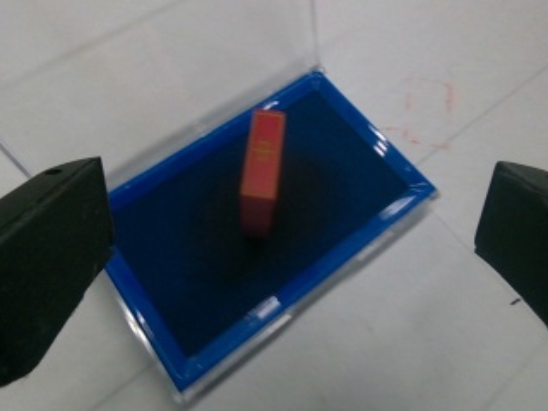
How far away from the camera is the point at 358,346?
0.152m

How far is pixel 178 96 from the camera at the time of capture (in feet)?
0.637

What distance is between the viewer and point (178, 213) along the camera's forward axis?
0.155 meters

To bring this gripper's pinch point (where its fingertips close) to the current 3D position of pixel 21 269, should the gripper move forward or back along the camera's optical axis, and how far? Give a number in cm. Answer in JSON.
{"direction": "back", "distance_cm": 4.7}

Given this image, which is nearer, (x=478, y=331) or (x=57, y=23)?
(x=478, y=331)

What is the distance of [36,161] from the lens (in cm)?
17.5

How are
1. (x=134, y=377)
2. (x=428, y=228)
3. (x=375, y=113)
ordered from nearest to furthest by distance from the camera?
(x=134, y=377), (x=428, y=228), (x=375, y=113)

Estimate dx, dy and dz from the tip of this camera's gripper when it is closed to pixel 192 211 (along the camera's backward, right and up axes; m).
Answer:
(-0.048, -0.037, -0.007)

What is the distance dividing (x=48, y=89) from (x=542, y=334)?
0.855 ft

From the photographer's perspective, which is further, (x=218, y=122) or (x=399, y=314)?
(x=218, y=122)

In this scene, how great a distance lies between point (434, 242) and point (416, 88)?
8.8 cm

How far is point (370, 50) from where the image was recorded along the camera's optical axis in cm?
21.4

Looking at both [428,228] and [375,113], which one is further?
[375,113]

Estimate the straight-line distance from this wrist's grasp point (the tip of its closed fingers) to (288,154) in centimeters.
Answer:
6.3

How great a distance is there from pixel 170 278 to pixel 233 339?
0.034m

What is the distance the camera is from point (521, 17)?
230 millimetres

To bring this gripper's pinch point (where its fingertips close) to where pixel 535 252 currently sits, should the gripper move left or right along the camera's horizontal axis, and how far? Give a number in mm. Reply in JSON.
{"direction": "right", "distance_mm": 48}

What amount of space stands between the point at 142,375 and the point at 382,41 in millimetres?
211

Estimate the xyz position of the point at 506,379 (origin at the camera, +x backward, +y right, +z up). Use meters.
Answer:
(-0.150, 0.094, -0.070)

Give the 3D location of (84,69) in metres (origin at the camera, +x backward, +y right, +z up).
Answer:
(-0.198, -0.102, 0.073)

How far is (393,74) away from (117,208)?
0.527 ft

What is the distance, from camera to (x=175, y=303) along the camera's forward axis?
0.141 metres

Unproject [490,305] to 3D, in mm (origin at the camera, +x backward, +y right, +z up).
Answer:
(-161, 94, -43)

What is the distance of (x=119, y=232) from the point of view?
0.490 feet

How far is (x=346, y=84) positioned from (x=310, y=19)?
0.166 ft

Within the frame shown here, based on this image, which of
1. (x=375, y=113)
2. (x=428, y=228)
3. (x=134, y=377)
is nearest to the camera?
(x=134, y=377)

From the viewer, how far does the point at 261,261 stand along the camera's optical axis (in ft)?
0.488
